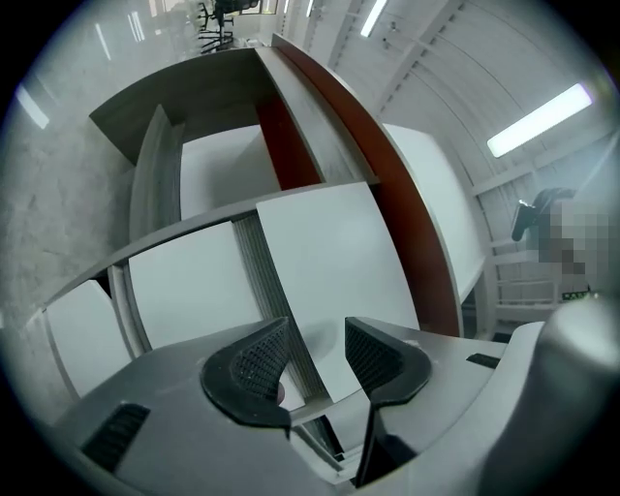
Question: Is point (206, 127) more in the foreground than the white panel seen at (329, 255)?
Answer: nope

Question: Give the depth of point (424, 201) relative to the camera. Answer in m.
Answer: 0.125 meters

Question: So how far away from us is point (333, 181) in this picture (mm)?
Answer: 146 millimeters

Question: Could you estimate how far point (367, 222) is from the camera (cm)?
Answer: 13.4 centimeters

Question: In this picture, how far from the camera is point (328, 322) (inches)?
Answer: 4.2 inches

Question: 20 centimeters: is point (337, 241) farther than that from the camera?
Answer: nope

